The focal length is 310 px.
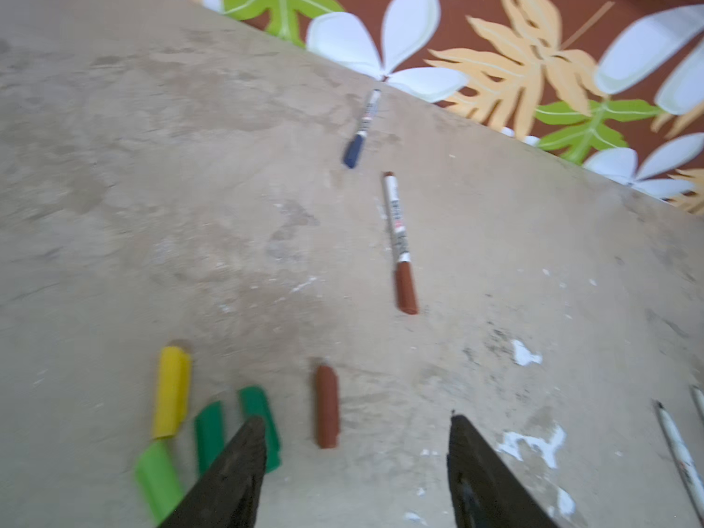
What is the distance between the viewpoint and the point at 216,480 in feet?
0.227

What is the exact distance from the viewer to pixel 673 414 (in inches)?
11.81

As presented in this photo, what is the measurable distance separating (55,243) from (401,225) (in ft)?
0.786

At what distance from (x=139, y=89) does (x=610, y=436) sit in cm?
48.0

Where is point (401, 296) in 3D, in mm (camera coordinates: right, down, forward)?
(39, 24, 250)

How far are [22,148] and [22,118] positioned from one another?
0.027m

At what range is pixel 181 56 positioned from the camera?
12.00 inches

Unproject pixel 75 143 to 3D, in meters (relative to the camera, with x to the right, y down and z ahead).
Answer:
(-0.196, -0.080, 0.224)

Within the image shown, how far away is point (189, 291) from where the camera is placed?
7.97 inches

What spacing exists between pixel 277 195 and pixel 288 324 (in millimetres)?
106

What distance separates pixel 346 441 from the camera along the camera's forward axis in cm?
19.2

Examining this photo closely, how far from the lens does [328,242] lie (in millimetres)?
258

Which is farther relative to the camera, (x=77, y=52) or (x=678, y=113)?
(x=678, y=113)

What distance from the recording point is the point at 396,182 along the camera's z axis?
1.063 ft

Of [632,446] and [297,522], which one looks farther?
[632,446]

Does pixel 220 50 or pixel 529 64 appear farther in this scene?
pixel 529 64

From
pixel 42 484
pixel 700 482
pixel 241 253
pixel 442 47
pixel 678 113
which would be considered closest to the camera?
pixel 42 484

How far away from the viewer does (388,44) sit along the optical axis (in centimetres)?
41.7

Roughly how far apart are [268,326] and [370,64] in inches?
15.26

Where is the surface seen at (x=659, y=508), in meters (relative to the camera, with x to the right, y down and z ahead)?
(0.239, 0.177, 0.245)

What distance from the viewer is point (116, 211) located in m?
0.211

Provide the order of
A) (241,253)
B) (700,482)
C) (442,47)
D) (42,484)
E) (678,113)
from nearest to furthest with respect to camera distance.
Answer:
(42,484), (241,253), (700,482), (442,47), (678,113)

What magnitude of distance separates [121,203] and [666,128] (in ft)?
2.385
